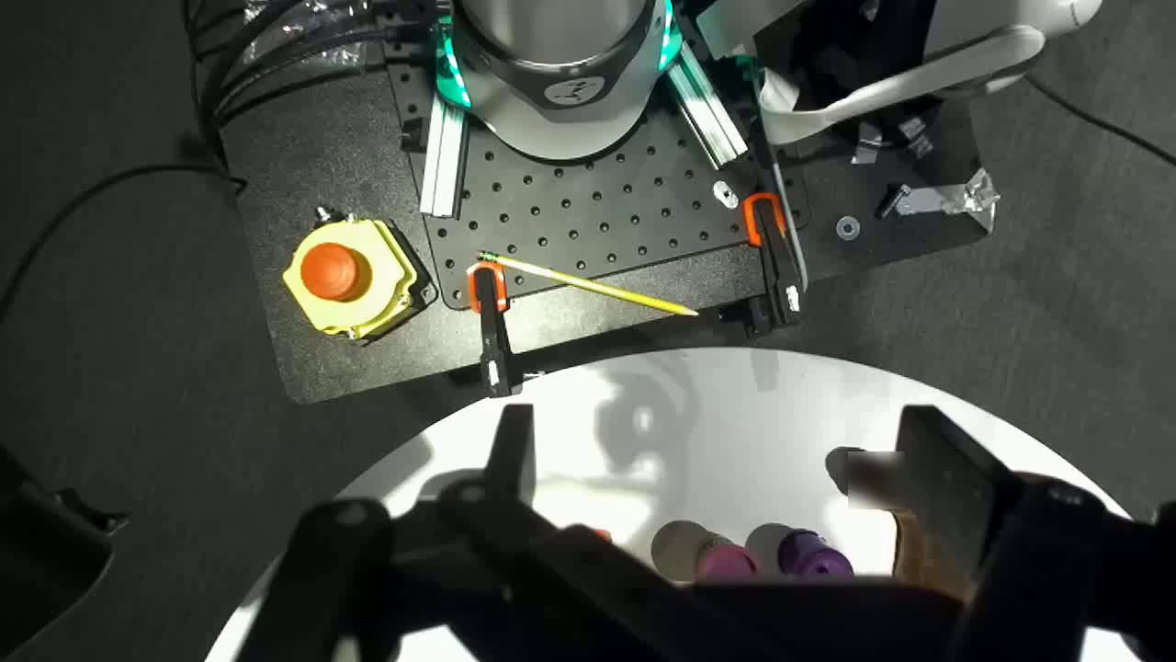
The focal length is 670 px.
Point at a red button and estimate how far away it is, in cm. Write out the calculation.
Location: (344, 277)
Endpoints: (299, 270), (362, 273)
Apparent span = sqrt((362 - 299)^2 + (273 - 270)^2) = 63 px
Actual span ≈ 4.1 cm
Distance from the camera = focal length * actual span / apparent span = 670 * 4.1 / 63 = 43.6 cm
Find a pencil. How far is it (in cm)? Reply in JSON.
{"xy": [596, 287], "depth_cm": 53.5}
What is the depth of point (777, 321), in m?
0.54
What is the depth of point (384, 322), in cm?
51.1
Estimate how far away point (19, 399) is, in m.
1.36
